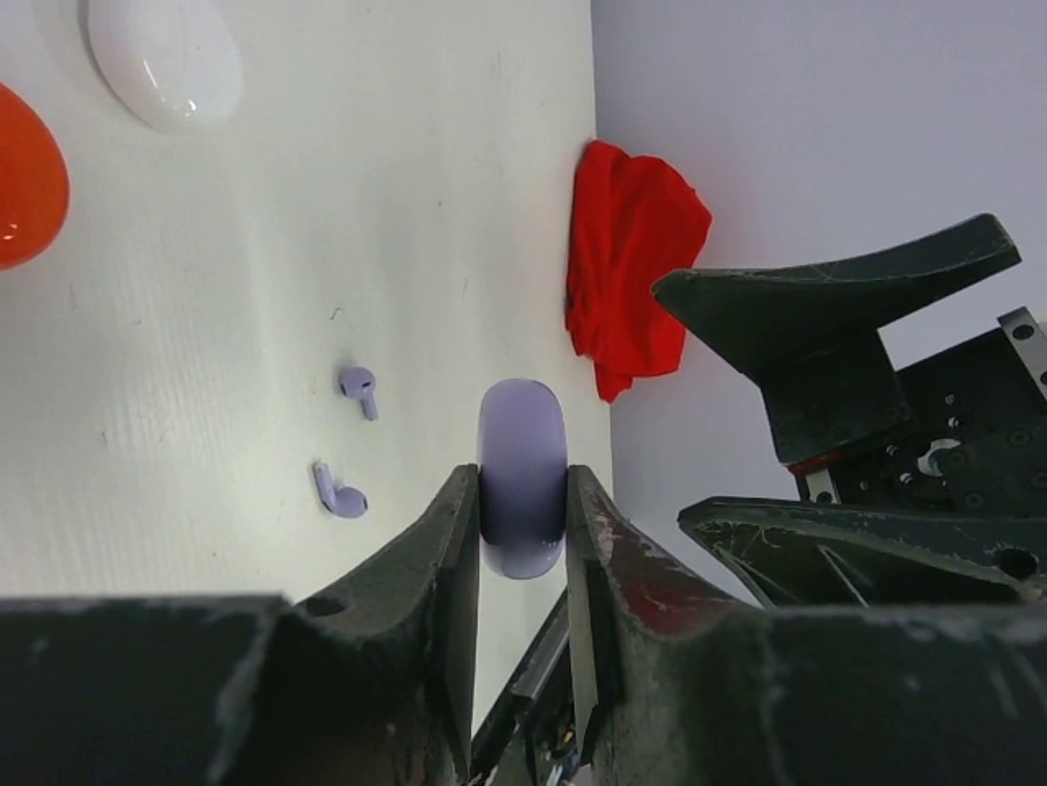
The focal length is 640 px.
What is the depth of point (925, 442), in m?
0.223
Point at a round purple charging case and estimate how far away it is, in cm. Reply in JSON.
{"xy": [524, 483], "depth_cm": 13.8}
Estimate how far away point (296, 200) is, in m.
0.272
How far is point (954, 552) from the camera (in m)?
0.157
